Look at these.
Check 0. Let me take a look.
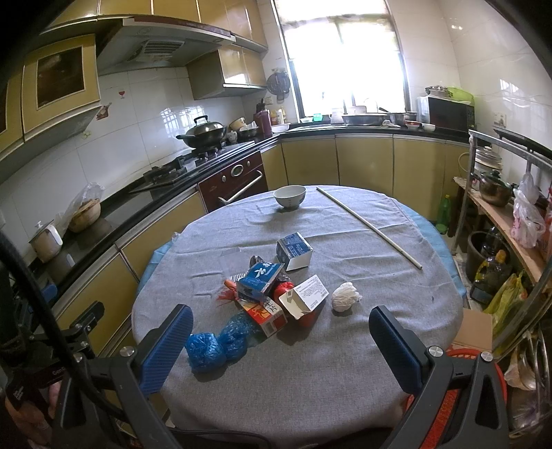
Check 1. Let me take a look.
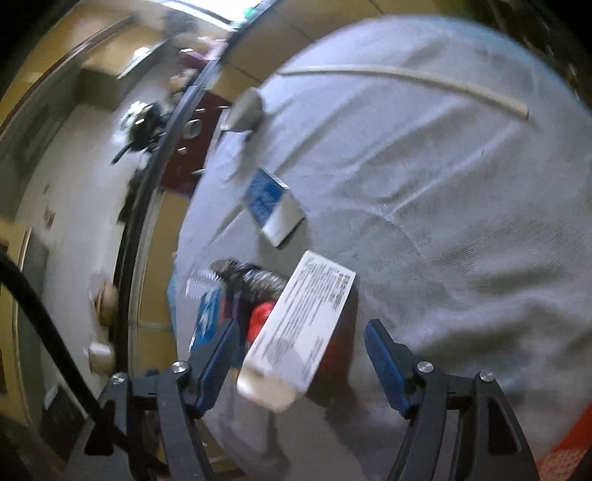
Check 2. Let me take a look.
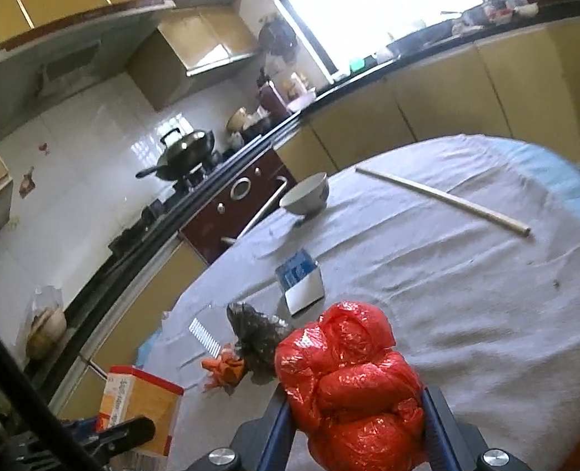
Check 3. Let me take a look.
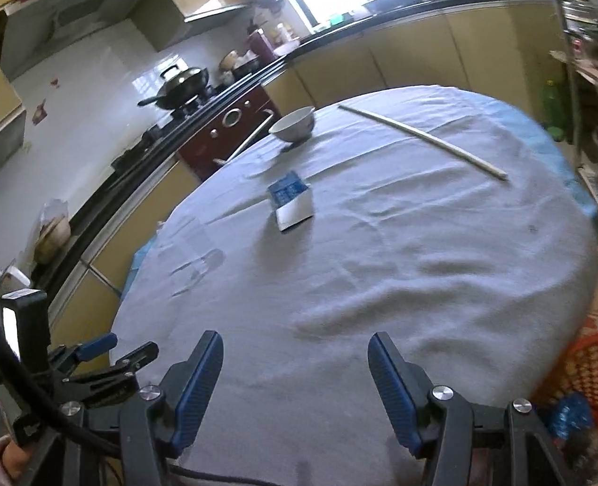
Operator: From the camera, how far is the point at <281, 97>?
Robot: around 127.6 centimetres
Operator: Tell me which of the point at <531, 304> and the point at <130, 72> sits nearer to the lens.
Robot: the point at <531, 304>
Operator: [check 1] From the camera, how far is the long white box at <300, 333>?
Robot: around 14.9 centimetres
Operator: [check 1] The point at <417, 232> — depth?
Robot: around 15.8 centimetres
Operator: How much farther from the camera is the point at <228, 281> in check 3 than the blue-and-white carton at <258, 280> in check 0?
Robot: 5.7 centimetres
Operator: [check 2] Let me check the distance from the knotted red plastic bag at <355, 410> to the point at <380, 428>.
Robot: around 1.0 centimetres
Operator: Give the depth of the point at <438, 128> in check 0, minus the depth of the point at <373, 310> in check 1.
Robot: 89.4 centimetres
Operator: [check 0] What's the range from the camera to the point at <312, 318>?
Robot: around 34.1 centimetres
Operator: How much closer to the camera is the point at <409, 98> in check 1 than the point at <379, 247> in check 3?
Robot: 12.6 centimetres
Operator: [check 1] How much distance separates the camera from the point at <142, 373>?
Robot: around 45.6 centimetres
